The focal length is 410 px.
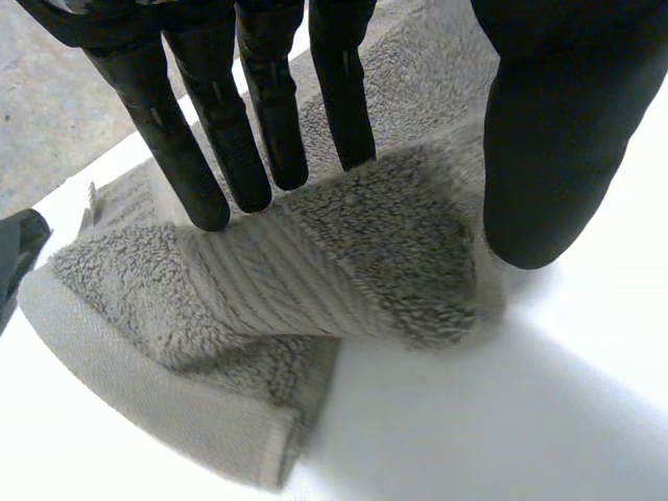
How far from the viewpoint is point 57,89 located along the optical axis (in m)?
0.544

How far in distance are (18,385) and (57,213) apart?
29.9 centimetres

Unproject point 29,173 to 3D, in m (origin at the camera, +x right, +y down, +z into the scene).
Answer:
(-0.419, -0.110, 0.557)

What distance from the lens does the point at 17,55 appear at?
513 mm

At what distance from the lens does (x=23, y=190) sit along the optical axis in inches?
22.04

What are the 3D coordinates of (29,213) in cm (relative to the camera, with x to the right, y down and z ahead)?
(-26.7, -3.6, 35.5)

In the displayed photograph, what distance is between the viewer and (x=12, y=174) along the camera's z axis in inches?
21.55

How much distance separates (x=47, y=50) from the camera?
526 mm

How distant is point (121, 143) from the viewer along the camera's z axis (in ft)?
1.939

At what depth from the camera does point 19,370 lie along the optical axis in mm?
211

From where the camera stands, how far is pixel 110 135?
0.595 metres

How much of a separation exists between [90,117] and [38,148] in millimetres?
80

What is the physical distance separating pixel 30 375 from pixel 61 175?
476 millimetres

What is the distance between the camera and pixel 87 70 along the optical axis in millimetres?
555

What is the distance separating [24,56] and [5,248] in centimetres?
34.5

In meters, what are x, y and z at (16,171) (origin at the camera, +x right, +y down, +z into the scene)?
(-0.431, -0.112, 0.549)
